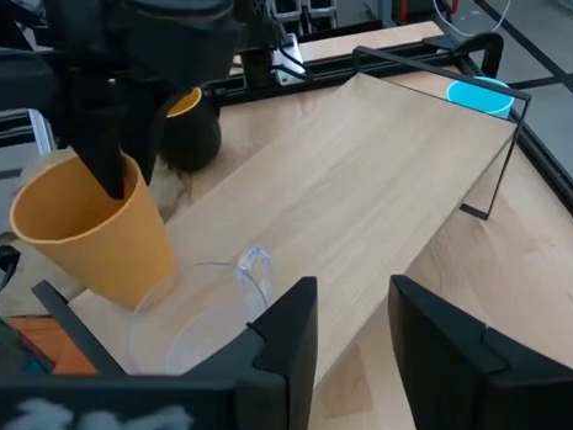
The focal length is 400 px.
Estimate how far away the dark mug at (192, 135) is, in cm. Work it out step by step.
Physical span ≈ 11.9 cm
Edge pixels: (183, 171), (203, 94)
Span in the image = √((203 − 183)² + (171 − 94)²) = 80 px
Distance from the camera = focal length × physical span / span in the image = 400 × 11.9 / 80 = 59.5 cm
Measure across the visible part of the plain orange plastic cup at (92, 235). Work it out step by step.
Physical span ≈ 11.1 cm
Edge pixels: (59, 162), (125, 307)
Span in the image = √((125 − 59)² + (307 − 162)²) = 159 px
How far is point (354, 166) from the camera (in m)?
0.39
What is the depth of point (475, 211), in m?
0.52
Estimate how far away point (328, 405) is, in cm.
38.8
